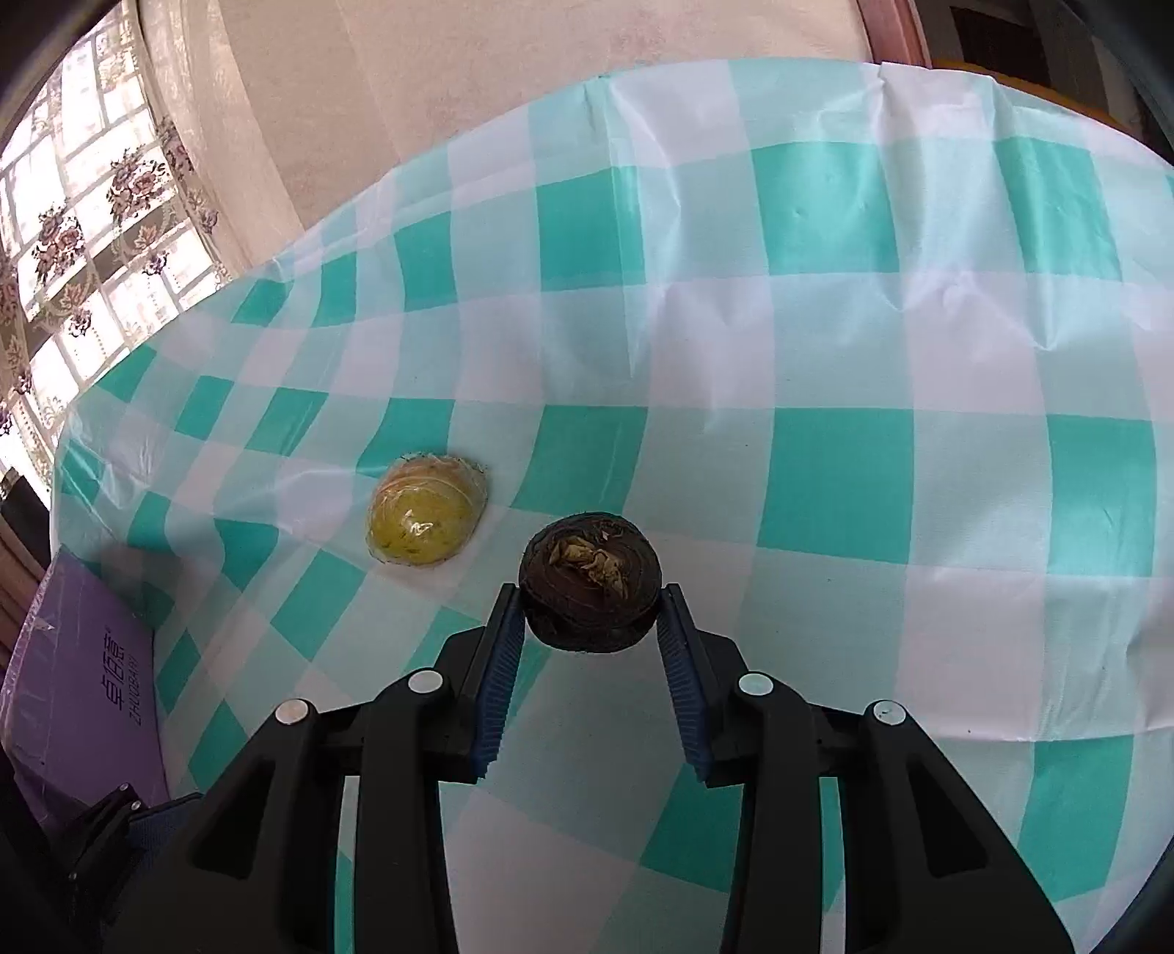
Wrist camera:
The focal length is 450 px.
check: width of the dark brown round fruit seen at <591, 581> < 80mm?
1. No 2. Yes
2

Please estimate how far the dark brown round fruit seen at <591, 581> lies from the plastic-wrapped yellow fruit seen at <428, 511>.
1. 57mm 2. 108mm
2

